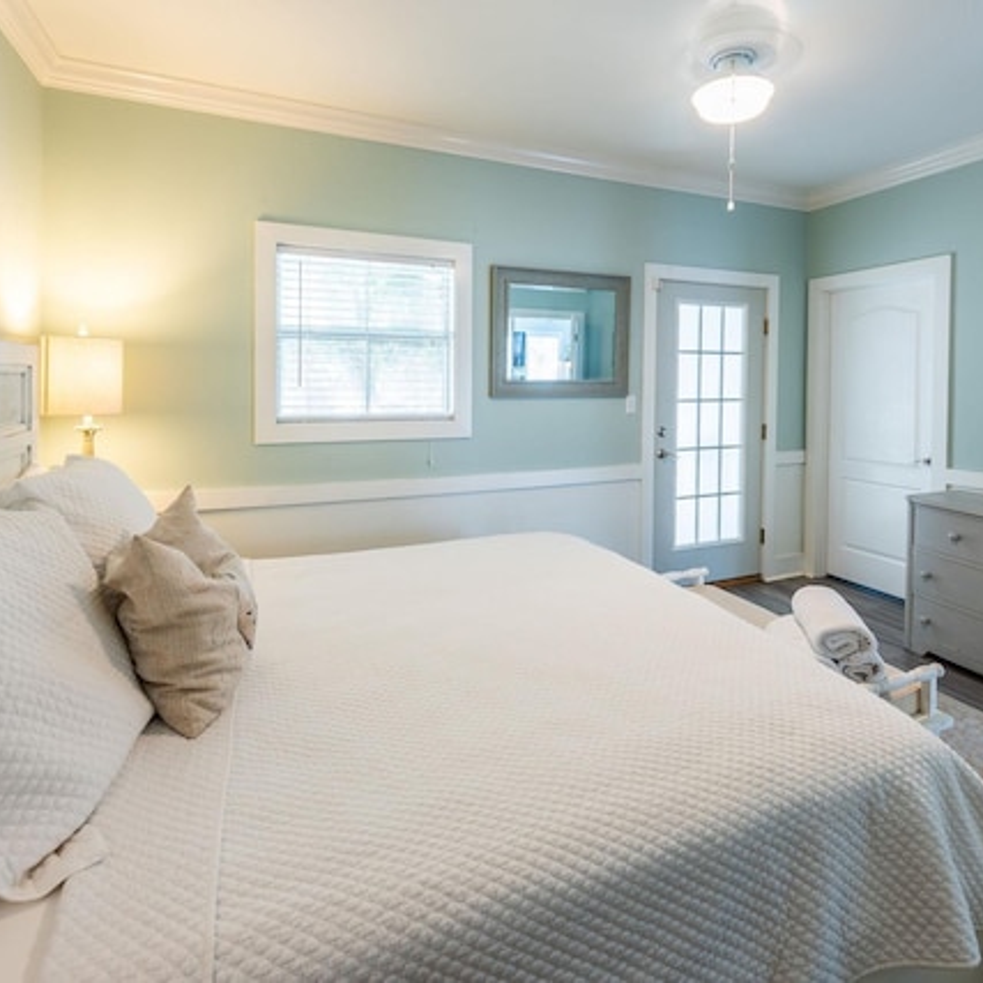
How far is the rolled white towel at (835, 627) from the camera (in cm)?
190.2
